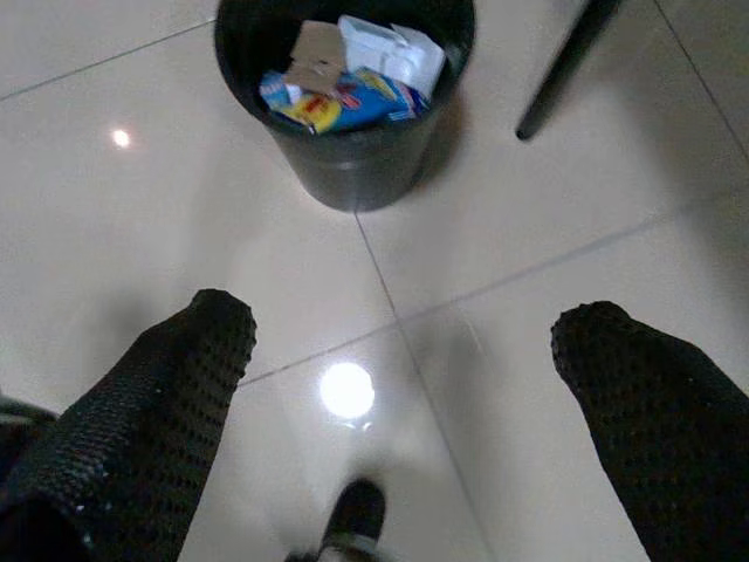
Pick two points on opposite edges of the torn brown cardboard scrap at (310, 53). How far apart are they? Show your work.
Real size ≈ 6.1 cm
Edges: (292, 49), (345, 63)
Size in the image = sqrt((345 - 292)^2 + (63 - 49)^2) = 55 px
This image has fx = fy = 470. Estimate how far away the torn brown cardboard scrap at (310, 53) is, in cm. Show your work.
Distance from the camera = focal length * real size / size in the image = 470 * 6.1 / 55 = 52.1 cm
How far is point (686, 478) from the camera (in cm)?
6.5
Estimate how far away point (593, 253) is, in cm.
67.5
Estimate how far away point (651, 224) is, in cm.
68.3
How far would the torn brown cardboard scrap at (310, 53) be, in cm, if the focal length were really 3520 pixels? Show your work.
Distance from the camera = focal length * real size / size in the image = 3520 * 6.1 / 55 = 390.4 cm
